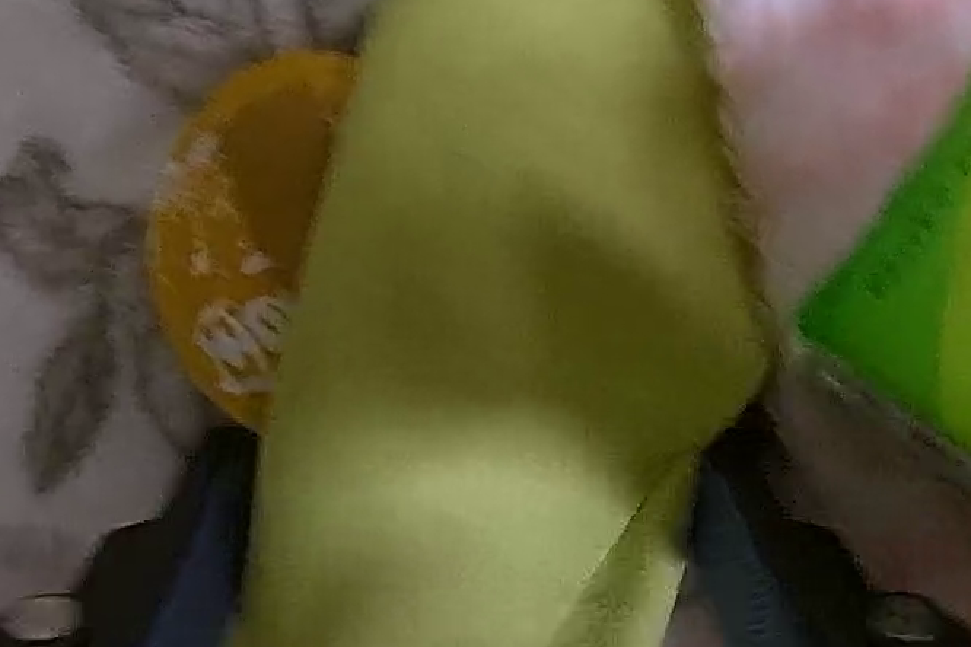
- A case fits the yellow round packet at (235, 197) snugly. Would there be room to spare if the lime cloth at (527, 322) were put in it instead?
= no
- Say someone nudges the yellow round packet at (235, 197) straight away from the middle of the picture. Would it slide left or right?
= left
